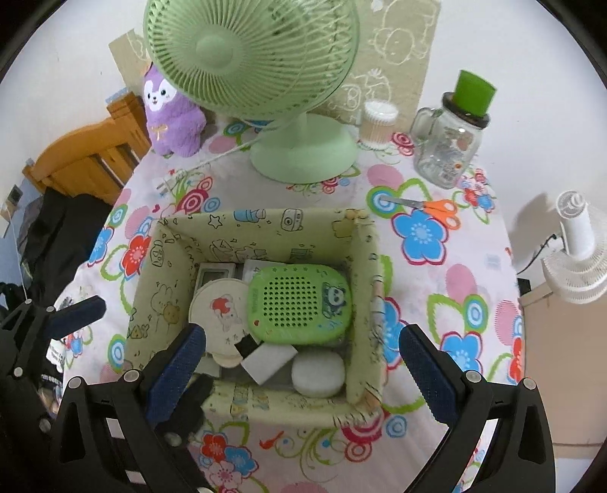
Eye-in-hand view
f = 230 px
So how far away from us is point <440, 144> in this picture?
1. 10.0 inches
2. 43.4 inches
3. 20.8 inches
1
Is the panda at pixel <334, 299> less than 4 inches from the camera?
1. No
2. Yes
1
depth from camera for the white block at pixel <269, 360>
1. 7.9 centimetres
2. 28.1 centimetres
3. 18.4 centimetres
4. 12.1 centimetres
3
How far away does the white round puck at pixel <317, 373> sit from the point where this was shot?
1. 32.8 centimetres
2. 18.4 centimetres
2
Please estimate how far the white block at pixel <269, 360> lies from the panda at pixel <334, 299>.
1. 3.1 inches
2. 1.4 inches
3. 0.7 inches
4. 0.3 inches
1
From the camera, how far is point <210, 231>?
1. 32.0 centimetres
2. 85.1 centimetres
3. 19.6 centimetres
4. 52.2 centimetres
3
